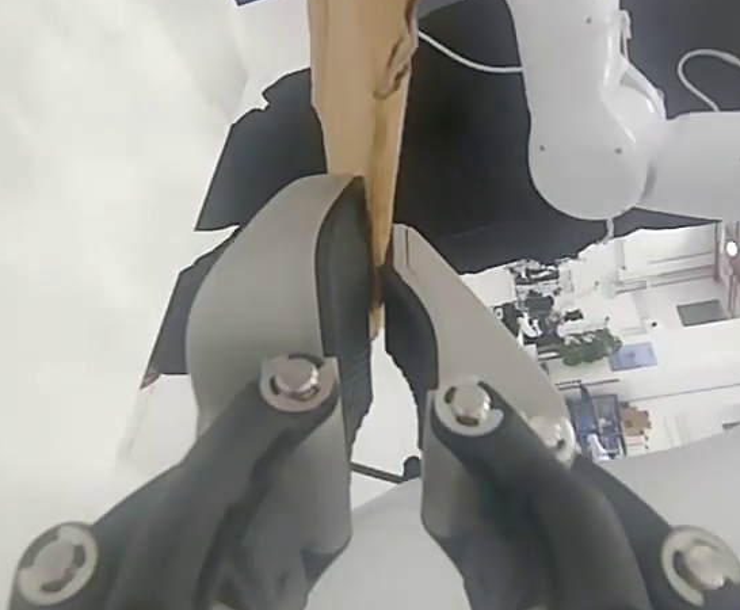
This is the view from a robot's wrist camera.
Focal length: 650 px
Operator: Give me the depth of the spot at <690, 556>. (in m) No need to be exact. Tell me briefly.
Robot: Somewhere near 0.07 m.
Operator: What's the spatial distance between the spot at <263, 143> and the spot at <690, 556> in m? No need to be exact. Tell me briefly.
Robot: ~1.03 m
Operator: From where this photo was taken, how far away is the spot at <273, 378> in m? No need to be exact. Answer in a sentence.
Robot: That's 0.09 m.
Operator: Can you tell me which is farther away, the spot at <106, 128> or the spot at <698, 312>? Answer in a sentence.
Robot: The farther one is the spot at <698, 312>.
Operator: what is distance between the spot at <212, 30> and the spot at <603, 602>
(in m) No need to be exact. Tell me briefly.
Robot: Around 0.55 m.
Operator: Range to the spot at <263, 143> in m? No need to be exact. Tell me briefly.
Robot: Roughly 1.04 m.
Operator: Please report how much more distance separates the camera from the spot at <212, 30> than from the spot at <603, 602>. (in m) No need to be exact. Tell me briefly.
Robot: About 0.46 m further away.
